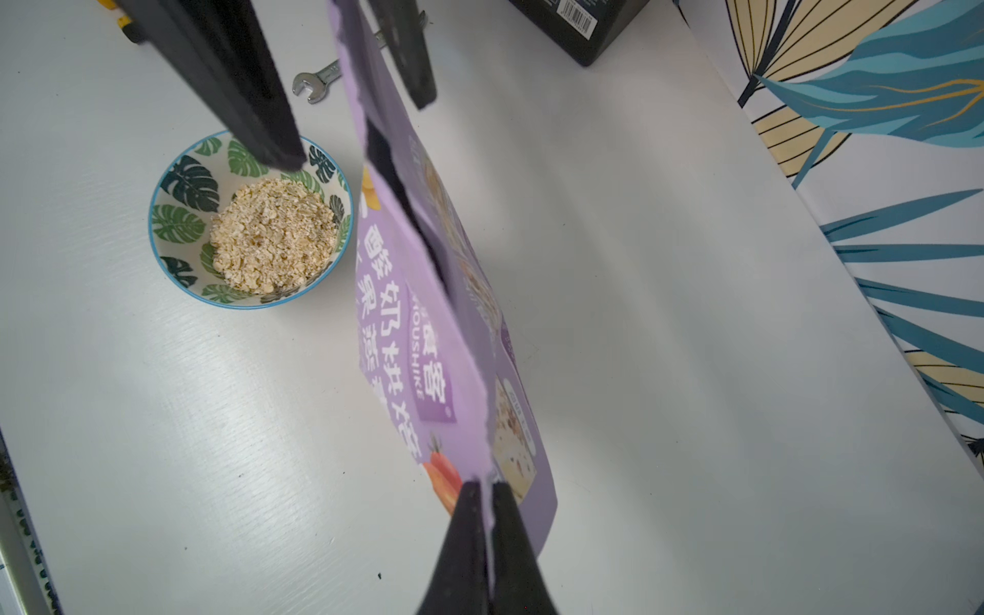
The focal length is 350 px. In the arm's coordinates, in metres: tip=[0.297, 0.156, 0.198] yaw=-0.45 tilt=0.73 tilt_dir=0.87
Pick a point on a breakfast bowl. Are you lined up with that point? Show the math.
Breakfast bowl: pixel (183, 197)
Where the gripper would land if lowered vertically: (434, 428)
Error right in the picture ~ -0.177 m
Error up in the picture ~ 0.143 m
Picture right, in the arm's axes = (cos(yaw), sin(yaw)) = (cos(-0.45), sin(-0.45)) = (0.900, -0.435)
Picture up, in the arm's axes = (-sin(yaw), cos(yaw)) = (0.435, 0.900)
Move = error right * picture right + error up * picture up = -0.177 * (0.900, -0.435) + 0.143 * (0.435, 0.900) = (-0.097, 0.206) m
Target = tip + move = (0.297, 0.156) + (-0.097, 0.206) = (0.200, 0.362) m
Length of the move = sqrt((-0.097)**2 + 0.206**2) = 0.228 m
Lined up (within 0.02 m)? 0.228 >= 0.02, so no
